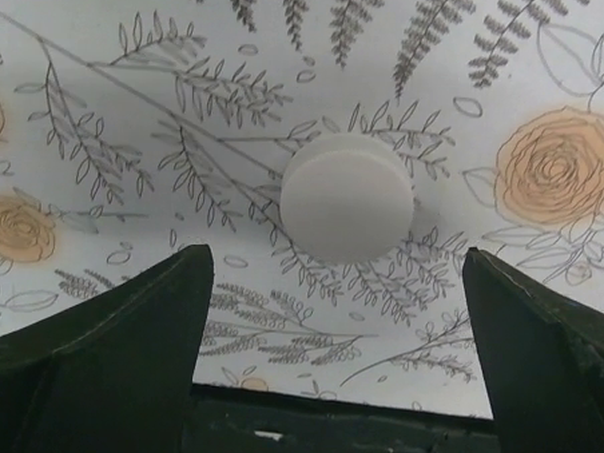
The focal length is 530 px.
straight-line distance the spot at 306,197 to the spot at 259,430 (cm) = 12.6
the spot at 525,6 to the spot at 235,362 dist (cm) = 15.7
the spot at 306,197 camera depth (cm) = 15.4
distance from the spot at 338,313 to the spot at 134,364 (cm) = 9.7
the spot at 134,364 depth (from camera) (cm) = 10.1
